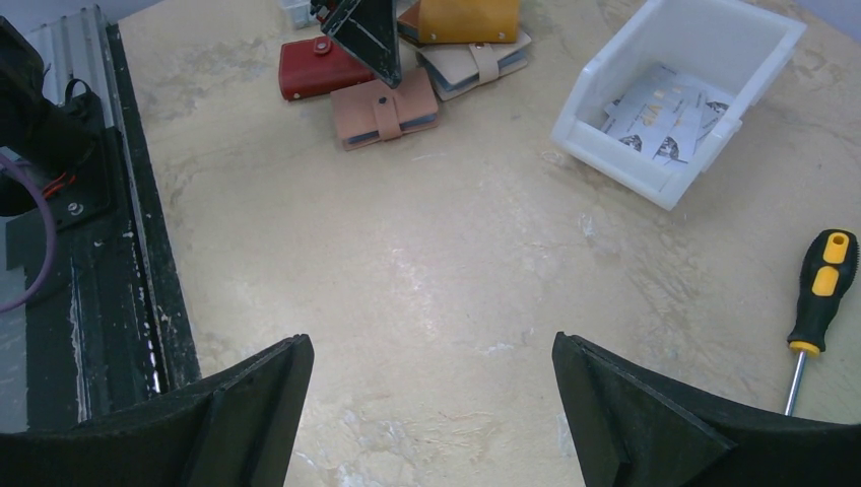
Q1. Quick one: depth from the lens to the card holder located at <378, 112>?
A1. About 44.4 centimetres from the camera.

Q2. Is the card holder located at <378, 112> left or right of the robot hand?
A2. Left.

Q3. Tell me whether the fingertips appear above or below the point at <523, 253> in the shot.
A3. In the shot, the fingertips are below the point at <523, 253>.

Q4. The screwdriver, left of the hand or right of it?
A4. Right.

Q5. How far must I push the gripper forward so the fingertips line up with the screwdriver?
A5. 14.0 centimetres in the pointing direction.

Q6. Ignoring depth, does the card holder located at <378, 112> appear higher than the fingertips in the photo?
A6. Yes.

